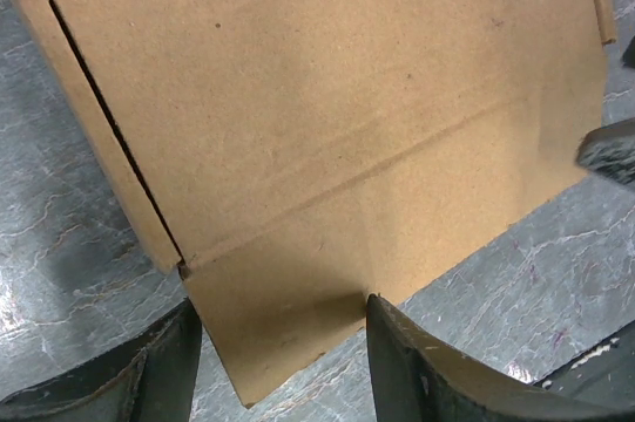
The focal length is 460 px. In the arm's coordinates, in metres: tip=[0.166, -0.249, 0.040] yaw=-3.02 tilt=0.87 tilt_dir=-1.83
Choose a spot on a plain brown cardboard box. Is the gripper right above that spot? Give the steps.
Plain brown cardboard box: at (313, 138)
Spot straight below the gripper: (281, 312)
Error right in the picture ≈ 0.001 m
Error up in the picture ≈ 0.052 m
Picture right, in the arm's axes = (cos(yaw), sin(yaw)) = (cos(-3.02), sin(-3.02)) = (-0.993, -0.121)
Picture up, in the arm's axes = (-sin(yaw), cos(yaw)) = (0.121, -0.993)
Move = error right × picture right + error up × picture up = 0.001 × (-0.993, -0.121) + 0.052 × (0.121, -0.993) = (0.005, -0.052) m
Goal = tip + move = (0.166, -0.249) + (0.005, -0.052) = (0.171, -0.301) m
Distance to move = √(0.005² + (-0.052)²) = 0.052 m
Lined up (within 0.02 m)? 0.052 ≥ 0.02, so no
